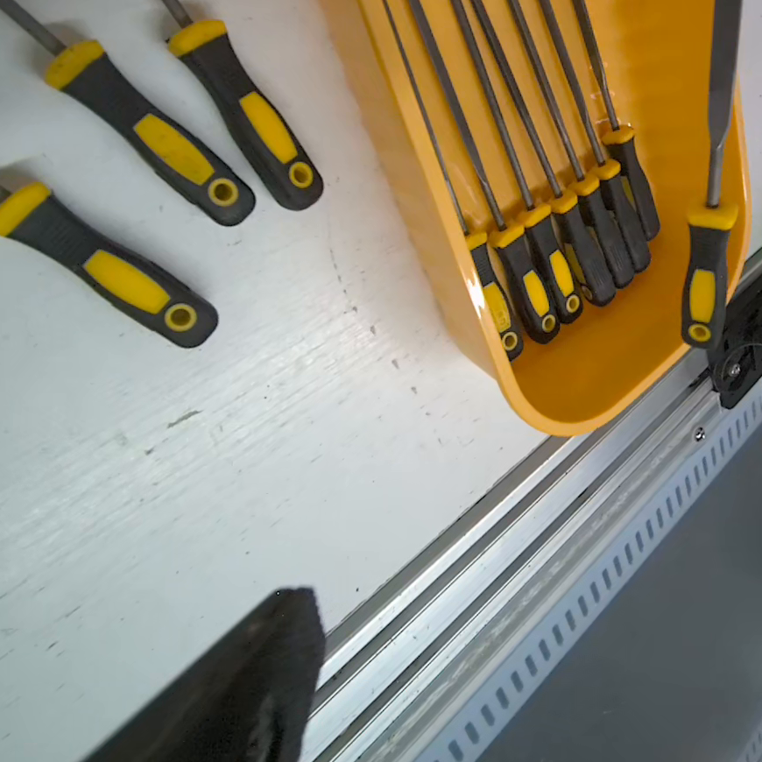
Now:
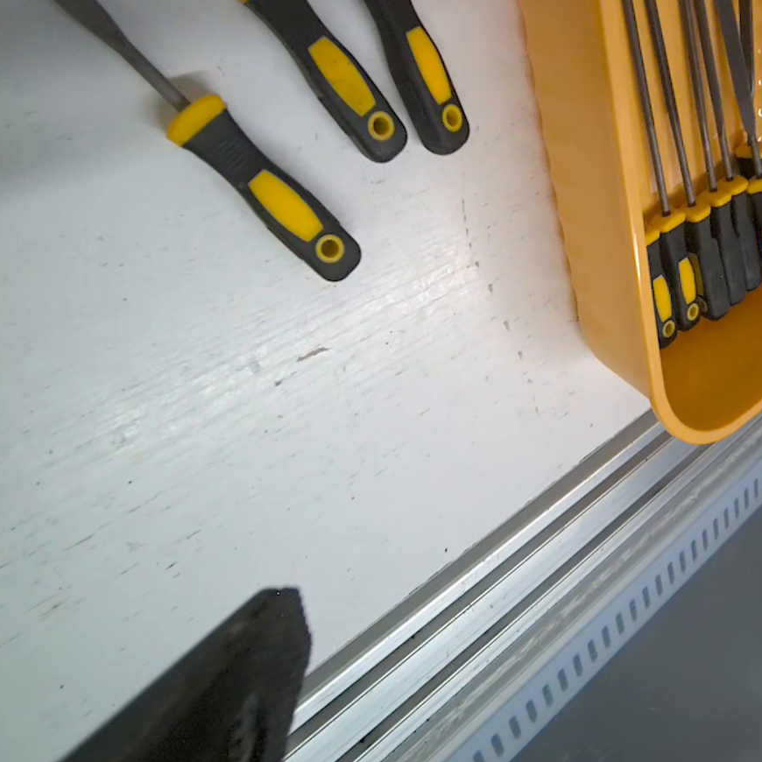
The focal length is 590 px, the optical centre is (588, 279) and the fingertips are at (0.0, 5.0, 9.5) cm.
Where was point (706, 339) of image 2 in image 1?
[594, 328]
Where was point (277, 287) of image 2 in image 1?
[135, 359]
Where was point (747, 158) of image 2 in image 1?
[616, 143]
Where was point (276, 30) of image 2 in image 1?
[98, 112]
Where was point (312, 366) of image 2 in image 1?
[184, 431]
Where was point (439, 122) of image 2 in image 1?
[286, 180]
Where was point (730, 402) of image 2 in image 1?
[608, 393]
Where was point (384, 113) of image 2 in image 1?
[225, 179]
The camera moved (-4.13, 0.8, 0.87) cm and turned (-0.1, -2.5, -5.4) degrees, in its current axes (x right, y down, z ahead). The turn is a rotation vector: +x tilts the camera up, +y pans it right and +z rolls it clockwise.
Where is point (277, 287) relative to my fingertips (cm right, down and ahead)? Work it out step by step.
Match in image 1: (135, 359)
Lens distortion: small
With the camera's turn undone = (135, 359) rotated by (0.1, 2.5, 5.4) degrees = (169, 315)
Shift in x = 169 - 277 = -108 px
Pixels from centre = 169 - 588 = -419 px
Depth = (focal length × move right - pixels from centre × move ahead) / shift = (590 × (-4.13) - (-419) × 0.87) / (-108) = (-2436.7 - (-364.53)) / (-108) = -2072.17 / (-108) = 19.2 cm
Right of the camera = (x - centre x) × depth / focal length = (277 - 588) × 19.2 / 590 = -10.1 cm
Down from the camera = (y - centre y) × depth / focal length = (287 - 279) × 19.2 / 590 = 0.3 cm
From the fingertips = (right, down, depth) - fingertips = (-10.1, 0.3, 19.2) - (0.0, 5.0, 9.5) = (-10.1, -4.7, 9.7) cm
Between the fingers? no
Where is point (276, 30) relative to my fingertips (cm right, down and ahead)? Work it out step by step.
Match in image 1: (98, 112)
Lens distortion: small
With the camera's turn undone = (98, 112) rotated by (0.1, 2.5, 5.4) degrees = (157, 74)
Shift in x = 157 - 276 = -119 px
Pixels from centre = 157 - 588 = -431 px
Depth = (focal length × move right - pixels from centre × move ahead) / shift = (590 × (-4.13) - (-431) × 0.87) / (-119) = (-2436.7 - (-374.97)) / (-119) = -2061.73 / (-119) = 17.3 cm
Right of the camera ≈ -9.2 cm
Down from the camera ≈ -6.8 cm
From the fingertips = (right, down, depth) - fingertips = (-9.2, -6.8, 17.3) - (0.0, 5.0, 9.5) = (-9.2, -11.8, 7.8) cm
Between the fingers? no
